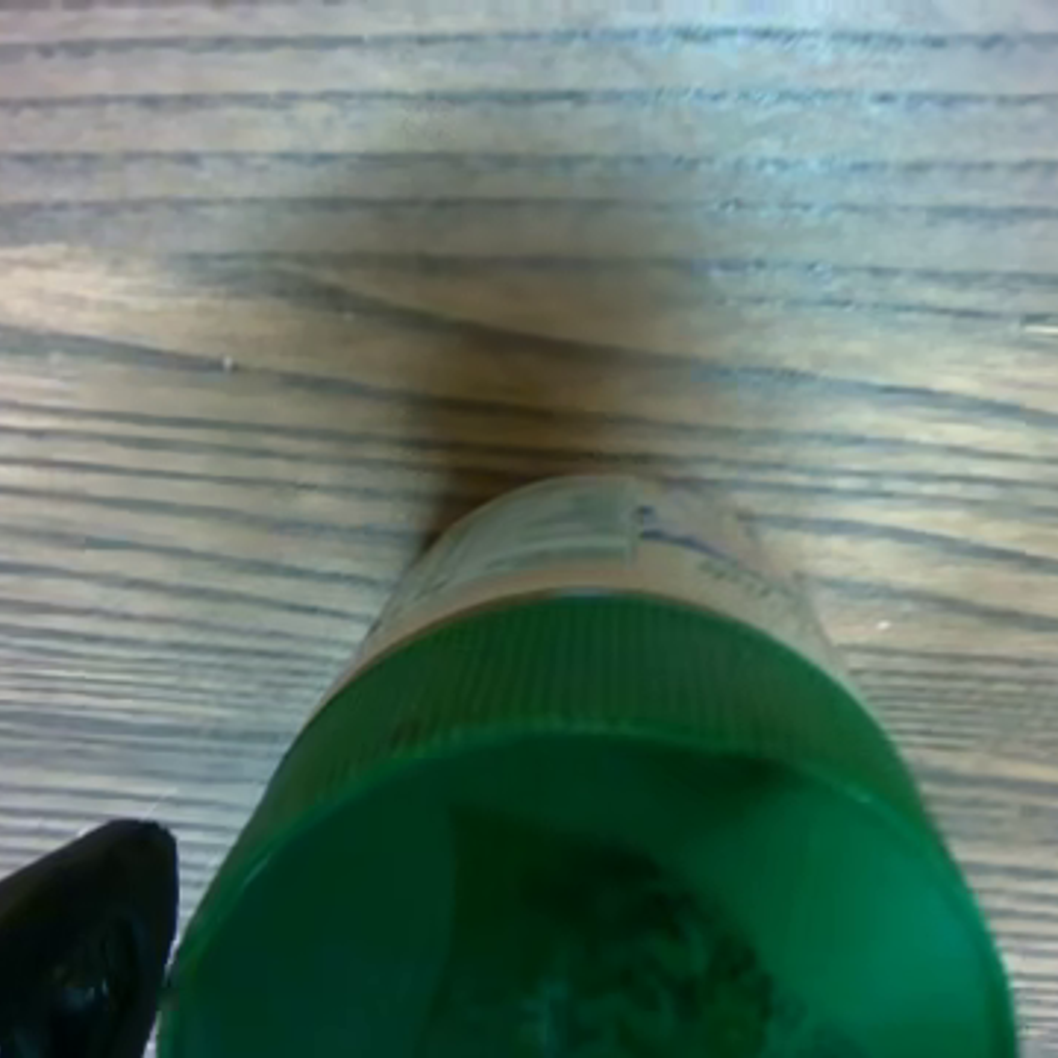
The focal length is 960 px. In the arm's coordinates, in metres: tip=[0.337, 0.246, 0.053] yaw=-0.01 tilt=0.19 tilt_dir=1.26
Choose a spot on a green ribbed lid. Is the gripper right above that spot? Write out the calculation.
Green ribbed lid: at (586, 853)
Going straight down, the gripper lands at: (621, 654)
Error right in the image: about -0.005 m
Error up in the image: about 0.017 m (measured in the arm's xy plane; from this camera angle, the point appears below the landing spot)
Image right, in the arm's axes = (cos(yaw), sin(yaw)) = (cos(-0.01), sin(-0.01)) = (1.000, -0.010)
Image up, in the arm's axes = (-sin(yaw), cos(yaw)) = (0.010, 1.000)
Move = error right * image right + error up * image up = -0.005 * (1.000, -0.010) + 0.017 * (0.010, 1.000) = (-0.005, 0.017) m
Target = tip + move = (0.337, 0.246) + (-0.005, 0.017) = (0.332, 0.263) m
Distance to move = sqrt((-0.005)^2 + 0.017^2) = 0.018 m
Lined up (within 0.02 m)? 0.018 < 0.02, so yes
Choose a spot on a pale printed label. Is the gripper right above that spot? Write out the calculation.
Pale printed label: at (515, 545)
Going straight down, the gripper lands at: (621, 654)
Error right in the image: about -0.014 m
Error up in the image: about 0.027 m
Image right, in the arm's axes = (cos(yaw), sin(yaw)) = (cos(-0.01), sin(-0.01)) = (1.000, -0.010)
Image up, in the arm's axes = (-sin(yaw), cos(yaw)) = (0.010, 1.000)
Move = error right * image right + error up * image up = -0.014 * (1.000, -0.010) + 0.027 * (0.010, 1.000) = (-0.014, 0.027) m
Target = tip + move = (0.337, 0.246) + (-0.014, 0.027) = (0.323, 0.273) m
Distance to move = sqrt((-0.014)^2 + 0.027^2) = 0.030 m
Lined up (within 0.02 m)? 0.030 >= 0.02, so no
